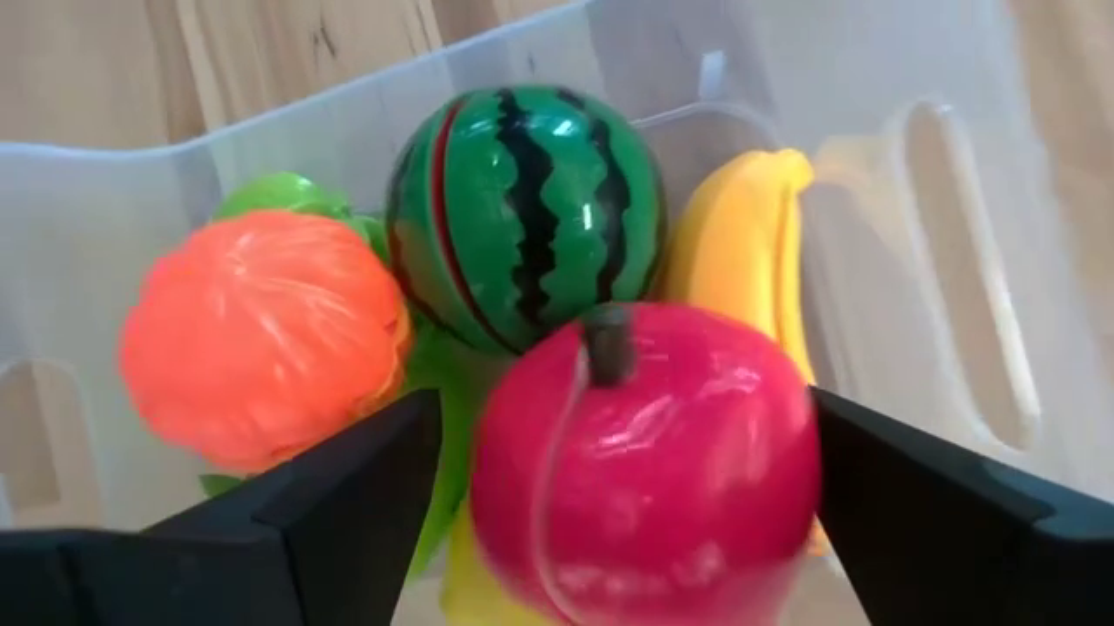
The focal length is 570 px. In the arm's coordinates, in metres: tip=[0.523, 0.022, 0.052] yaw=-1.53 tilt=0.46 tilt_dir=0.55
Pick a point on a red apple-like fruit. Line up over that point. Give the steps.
Red apple-like fruit: pixel (644, 461)
Where the gripper would land: (617, 411)
Gap right in the picture ≈ 0.009 m
Gap up in the picture ≈ -0.003 m
Picture right, in the arm's axes = (cos(yaw), sin(yaw)) = (cos(-1.53), sin(-1.53)) = (0.041, -0.999)
Picture up, in the arm's axes = (-sin(yaw), cos(yaw)) = (0.999, 0.041)
Move = gap right × picture right + gap up × picture up = 0.009 × (0.041, -0.999) + (-0.003) × (0.999, 0.041) = (-0.003, -0.009) m
Target = tip + move = (0.523, 0.022) + (-0.003, -0.009) = (0.520, 0.013) m
Distance to move = √((-0.003)² + (-0.009)²) = 0.009 m
Lined up to begin with (within 0.02 m)? 0.009 < 0.02, so yes
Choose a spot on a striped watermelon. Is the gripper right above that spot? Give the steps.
Striped watermelon: pixel (521, 207)
Where the gripper would land: (617, 411)
Gap right in the picture ≈ -0.014 m
Gap up in the picture ≈ 0.036 m
Picture right, in the arm's axes = (cos(yaw), sin(yaw)) = (cos(-1.53), sin(-1.53)) = (0.041, -0.999)
Picture up, in the arm's axes = (-sin(yaw), cos(yaw)) = (0.999, 0.041)
Move = gap right × picture right + gap up × picture up = -0.014 × (0.041, -0.999) + 0.036 × (0.999, 0.041) = (0.035, 0.015) m
Target = tip + move = (0.523, 0.022) + (0.035, 0.015) = (0.558, 0.037) m
Distance to move = √(0.035² + 0.015²) = 0.038 m
Lined up (within 0.02 m)? 0.038 ≥ 0.02, so no
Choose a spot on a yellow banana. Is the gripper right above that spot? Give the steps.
Yellow banana: pixel (749, 226)
Where the gripper would land: (617, 411)
Gap right in the picture ≈ 0.025 m
Gap up in the picture ≈ 0.035 m
Picture right, in the arm's axes = (cos(yaw), sin(yaw)) = (cos(-1.53), sin(-1.53)) = (0.041, -0.999)
Picture up, in the arm's axes = (-sin(yaw), cos(yaw)) = (0.999, 0.041)
Move = gap right × picture right + gap up × picture up = 0.025 × (0.041, -0.999) + 0.035 × (0.999, 0.041) = (0.036, -0.024) m
Target = tip + move = (0.523, 0.022) + (0.036, -0.024) = (0.559, -0.002) m
Distance to move = √(0.036² + (-0.024)²) = 0.043 m
Lined up (within 0.02 m)? 0.043 ≥ 0.02, so no
